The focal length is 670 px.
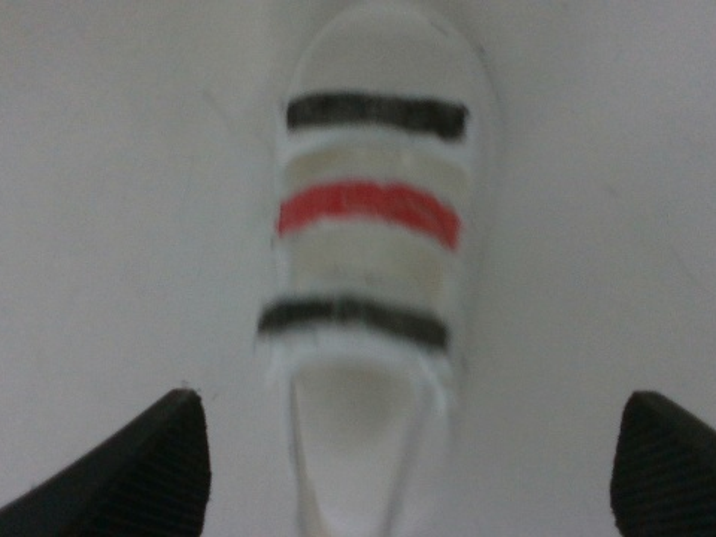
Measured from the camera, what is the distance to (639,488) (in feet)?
0.357

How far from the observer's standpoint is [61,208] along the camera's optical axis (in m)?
0.190

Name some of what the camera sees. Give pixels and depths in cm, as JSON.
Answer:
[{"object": "shoe", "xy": [372, 254], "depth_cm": 16.5}]

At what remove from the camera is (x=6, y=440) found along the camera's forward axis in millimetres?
200

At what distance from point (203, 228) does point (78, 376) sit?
57mm

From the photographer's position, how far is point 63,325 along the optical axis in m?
0.193

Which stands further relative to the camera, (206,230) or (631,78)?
(206,230)

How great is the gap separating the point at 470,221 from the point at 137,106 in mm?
94

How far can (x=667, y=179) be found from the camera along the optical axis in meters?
0.163

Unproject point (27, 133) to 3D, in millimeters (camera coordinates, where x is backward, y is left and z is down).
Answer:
(-189, 92, -38)

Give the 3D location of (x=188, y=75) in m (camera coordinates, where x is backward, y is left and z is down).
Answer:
(-0.180, 0.045, -0.051)

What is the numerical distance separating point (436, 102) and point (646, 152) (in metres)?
0.052

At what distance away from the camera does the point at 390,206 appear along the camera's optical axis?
164mm

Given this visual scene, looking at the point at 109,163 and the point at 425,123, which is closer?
the point at 425,123

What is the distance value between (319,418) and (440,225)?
0.194ft

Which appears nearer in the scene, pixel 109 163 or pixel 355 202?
pixel 355 202

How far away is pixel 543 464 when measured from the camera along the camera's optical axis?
0.175 meters

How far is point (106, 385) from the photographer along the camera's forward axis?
193mm
